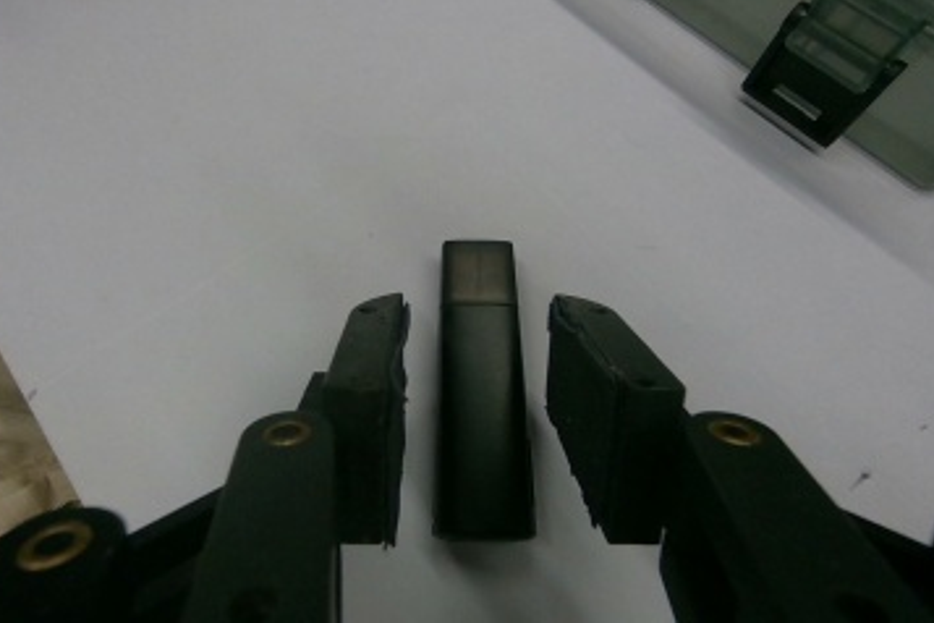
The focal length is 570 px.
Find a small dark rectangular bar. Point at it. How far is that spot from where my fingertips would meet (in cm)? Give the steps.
Where the fingertips would meet: pixel (475, 341), depth ~ 11.2 cm
Small dark rectangular bar: pixel (480, 388), depth ~ 10.9 cm
Forward = object depth - fingertip depth = 10.9 - 11.2 = -0.3 cm
Right of the fingertips ~ 0.1 cm
Down from the fingertips ~ 0.9 cm
Straight-line distance = sqrt(forward**2 + right**2 + down**2) = sqrt((-0.3)**2 + 0.1**2 + 0.9**2) = 1.0 cm
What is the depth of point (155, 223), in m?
0.14
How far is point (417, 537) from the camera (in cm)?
10.8
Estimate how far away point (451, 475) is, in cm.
10.3
